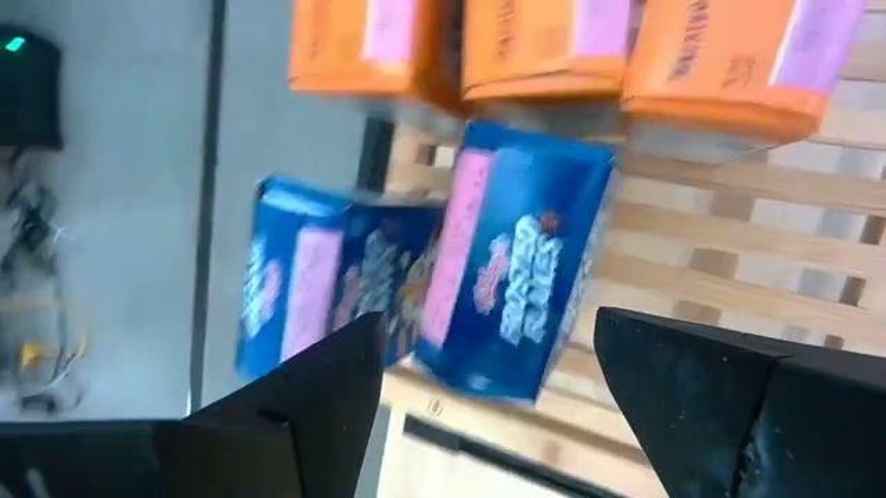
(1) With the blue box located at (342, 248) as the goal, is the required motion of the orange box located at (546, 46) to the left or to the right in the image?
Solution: left
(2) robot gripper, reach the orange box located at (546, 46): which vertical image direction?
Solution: up
